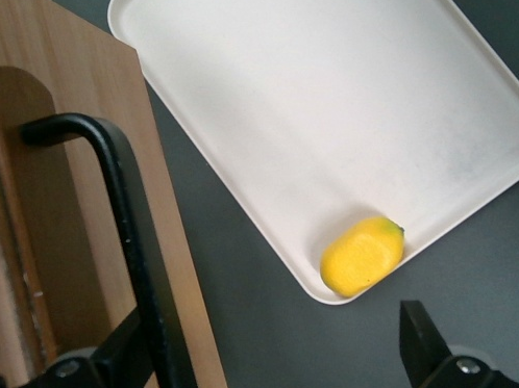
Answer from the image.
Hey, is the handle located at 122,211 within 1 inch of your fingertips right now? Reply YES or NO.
NO.
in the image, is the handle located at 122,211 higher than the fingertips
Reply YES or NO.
YES.
